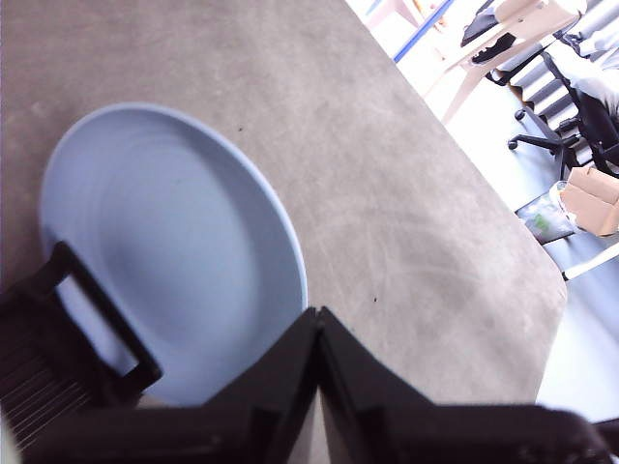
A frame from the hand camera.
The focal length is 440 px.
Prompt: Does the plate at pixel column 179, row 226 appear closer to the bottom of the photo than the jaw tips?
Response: no

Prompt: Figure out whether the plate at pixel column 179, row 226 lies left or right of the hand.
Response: left

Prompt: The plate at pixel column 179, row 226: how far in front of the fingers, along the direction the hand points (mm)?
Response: 162

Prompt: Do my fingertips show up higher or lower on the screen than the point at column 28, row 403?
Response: higher

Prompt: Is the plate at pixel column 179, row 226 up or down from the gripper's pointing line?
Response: down

